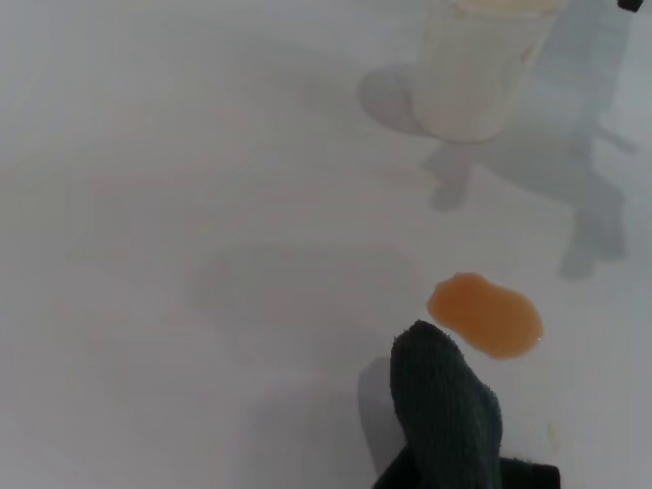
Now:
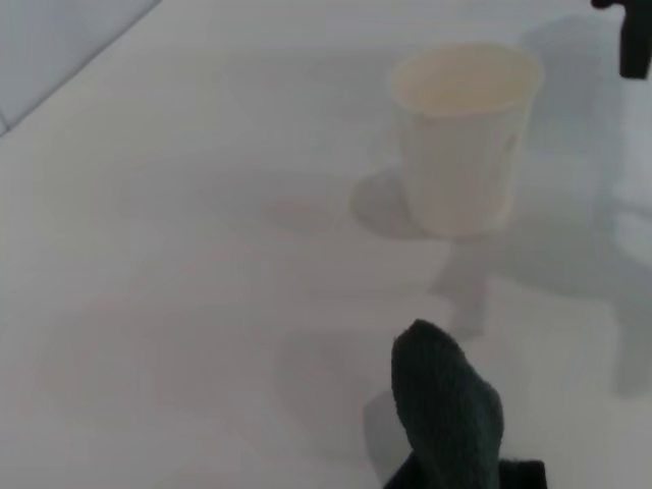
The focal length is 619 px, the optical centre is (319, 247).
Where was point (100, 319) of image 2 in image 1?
[104, 145]
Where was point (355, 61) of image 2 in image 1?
out of view
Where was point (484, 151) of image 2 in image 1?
[502, 57]
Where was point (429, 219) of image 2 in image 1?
[431, 117]
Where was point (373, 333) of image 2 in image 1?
[363, 207]
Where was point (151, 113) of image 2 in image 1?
out of view
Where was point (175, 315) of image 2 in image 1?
[178, 156]
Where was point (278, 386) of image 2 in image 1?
[271, 235]
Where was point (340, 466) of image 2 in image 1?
[320, 308]
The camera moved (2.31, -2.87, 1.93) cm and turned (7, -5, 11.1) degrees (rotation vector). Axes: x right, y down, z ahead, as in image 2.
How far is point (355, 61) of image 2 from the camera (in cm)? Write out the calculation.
Match in image 1: out of view, so can't triangulate
Depth by eye ≈ 49.7 cm
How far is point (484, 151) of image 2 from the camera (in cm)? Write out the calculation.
Match in image 1: (502, 57)
Lens distortion: small
Without the rotation = (502, 57) rotated by (-7, 5, -11.1) degrees = (522, 97)
Disparity in y = 97 - 151 = -54 px
Pixels from centre = 97 - 247 = -150 px
Depth = (focal length * move down - pixels from centre * move ahead) / disparity = (619 * (-2.87) - (-150) * 1.93) / (-54) = (-1776.53 - (-289.5)) / (-54) = -1487.03 / (-54) = 27.5 cm
